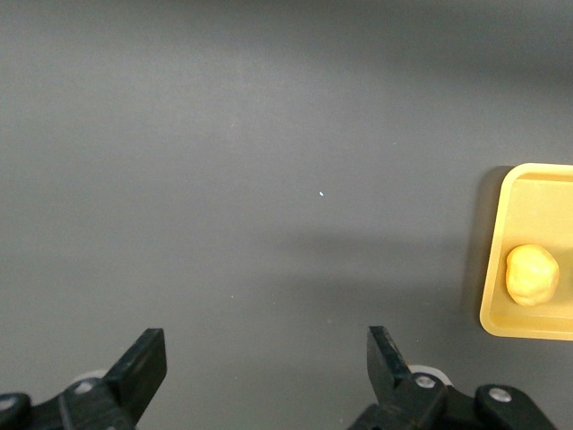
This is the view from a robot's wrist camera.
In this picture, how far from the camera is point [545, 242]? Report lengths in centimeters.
around 52.4 cm
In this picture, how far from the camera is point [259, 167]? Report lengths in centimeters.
around 51.5 cm
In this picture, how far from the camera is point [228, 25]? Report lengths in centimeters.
around 48.1 cm
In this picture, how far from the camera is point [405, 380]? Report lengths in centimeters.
around 11.1 cm
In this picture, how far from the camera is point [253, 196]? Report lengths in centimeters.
around 52.3 cm
